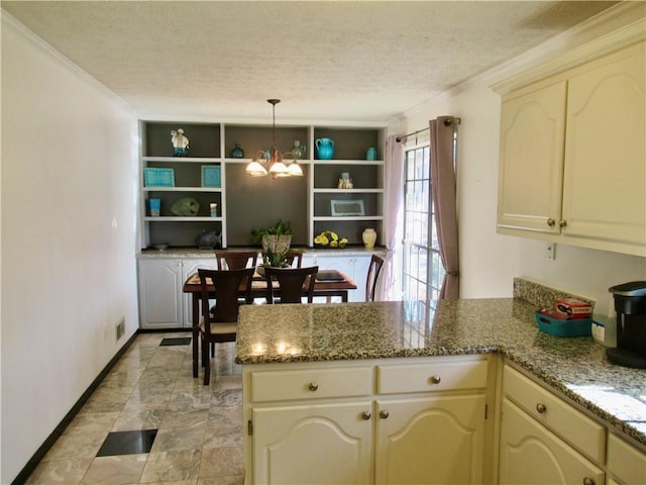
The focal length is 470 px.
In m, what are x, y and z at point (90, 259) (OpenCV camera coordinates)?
(-1.73, 0.12, 3.47)

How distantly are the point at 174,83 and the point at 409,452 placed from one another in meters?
3.06

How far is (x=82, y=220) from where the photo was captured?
328 cm

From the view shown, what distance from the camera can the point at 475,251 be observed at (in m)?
3.49

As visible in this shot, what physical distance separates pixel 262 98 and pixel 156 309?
252cm

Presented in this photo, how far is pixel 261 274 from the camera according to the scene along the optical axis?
4.13m

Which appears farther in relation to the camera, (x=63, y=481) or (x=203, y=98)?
(x=203, y=98)

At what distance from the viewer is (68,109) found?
9.98ft

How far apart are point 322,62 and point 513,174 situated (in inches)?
55.8

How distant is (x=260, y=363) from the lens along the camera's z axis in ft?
5.97

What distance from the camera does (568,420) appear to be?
5.07 feet

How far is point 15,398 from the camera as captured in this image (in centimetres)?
232

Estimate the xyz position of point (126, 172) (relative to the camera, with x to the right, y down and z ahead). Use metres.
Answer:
(-1.92, -0.69, 4.59)

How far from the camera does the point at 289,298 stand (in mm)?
3578

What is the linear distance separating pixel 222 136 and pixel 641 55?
4320mm

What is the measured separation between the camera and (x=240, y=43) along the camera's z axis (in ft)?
8.68

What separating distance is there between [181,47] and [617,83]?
7.29ft

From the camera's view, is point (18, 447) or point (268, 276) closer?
point (18, 447)

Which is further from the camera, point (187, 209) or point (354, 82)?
point (187, 209)

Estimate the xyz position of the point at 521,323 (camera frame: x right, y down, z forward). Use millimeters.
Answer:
(977, 400, 2305)

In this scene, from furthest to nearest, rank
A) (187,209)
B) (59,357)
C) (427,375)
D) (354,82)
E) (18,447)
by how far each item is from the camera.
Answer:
(187,209)
(354,82)
(59,357)
(18,447)
(427,375)

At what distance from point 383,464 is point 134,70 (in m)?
2.92

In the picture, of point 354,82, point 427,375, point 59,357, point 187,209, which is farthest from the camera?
point 187,209
